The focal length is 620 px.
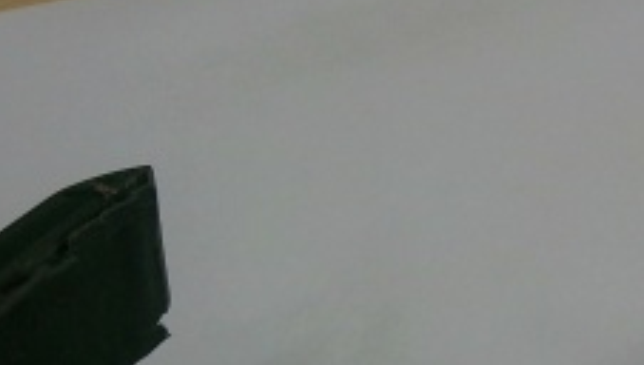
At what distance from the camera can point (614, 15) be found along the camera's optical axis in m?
0.331

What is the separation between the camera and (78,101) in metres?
0.310

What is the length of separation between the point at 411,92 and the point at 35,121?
0.563ft

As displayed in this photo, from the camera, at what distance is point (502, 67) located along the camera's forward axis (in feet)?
0.983

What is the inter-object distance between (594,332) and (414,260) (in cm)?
6.2

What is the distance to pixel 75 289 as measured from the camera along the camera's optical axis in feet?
0.247

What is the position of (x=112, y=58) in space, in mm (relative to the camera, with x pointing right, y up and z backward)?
(-108, 65, -341)

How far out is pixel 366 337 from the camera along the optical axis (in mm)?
189

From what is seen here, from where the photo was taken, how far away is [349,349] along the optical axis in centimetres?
18.7

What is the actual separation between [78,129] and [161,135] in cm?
3.8

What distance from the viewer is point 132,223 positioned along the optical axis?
0.086m

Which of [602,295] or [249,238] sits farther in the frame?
[249,238]

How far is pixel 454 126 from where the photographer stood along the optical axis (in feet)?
0.870

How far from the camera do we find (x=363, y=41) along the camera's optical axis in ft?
1.091

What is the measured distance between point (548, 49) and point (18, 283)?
0.961 ft

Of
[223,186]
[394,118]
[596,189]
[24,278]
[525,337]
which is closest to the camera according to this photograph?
[24,278]

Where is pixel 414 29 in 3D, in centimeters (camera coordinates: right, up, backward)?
(5.2, 8.4, -33.7)

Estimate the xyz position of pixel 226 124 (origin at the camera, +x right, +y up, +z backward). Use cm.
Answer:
(-4.1, 2.6, -28.5)

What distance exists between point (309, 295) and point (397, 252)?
0.111 feet

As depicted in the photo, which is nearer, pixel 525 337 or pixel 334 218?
pixel 525 337

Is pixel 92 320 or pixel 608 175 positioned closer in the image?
pixel 92 320

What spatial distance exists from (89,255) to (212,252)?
0.148 m

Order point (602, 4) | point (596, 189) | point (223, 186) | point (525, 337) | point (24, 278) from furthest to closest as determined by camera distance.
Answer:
1. point (602, 4)
2. point (223, 186)
3. point (596, 189)
4. point (525, 337)
5. point (24, 278)
